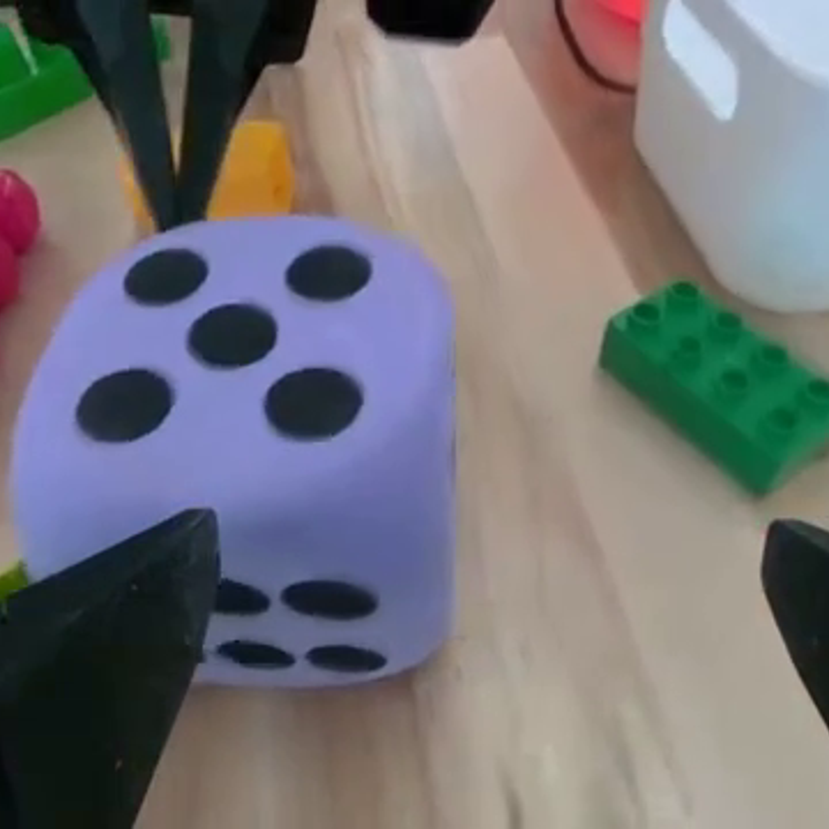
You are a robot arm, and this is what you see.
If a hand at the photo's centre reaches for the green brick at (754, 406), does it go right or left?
right

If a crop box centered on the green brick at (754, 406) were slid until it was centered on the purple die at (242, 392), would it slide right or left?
left

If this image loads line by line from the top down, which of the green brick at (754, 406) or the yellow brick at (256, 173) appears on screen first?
the yellow brick

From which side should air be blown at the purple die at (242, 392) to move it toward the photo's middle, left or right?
left

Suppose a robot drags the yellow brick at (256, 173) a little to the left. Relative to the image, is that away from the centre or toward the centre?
away from the centre

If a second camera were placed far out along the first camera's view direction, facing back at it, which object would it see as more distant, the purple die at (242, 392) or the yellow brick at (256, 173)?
the purple die

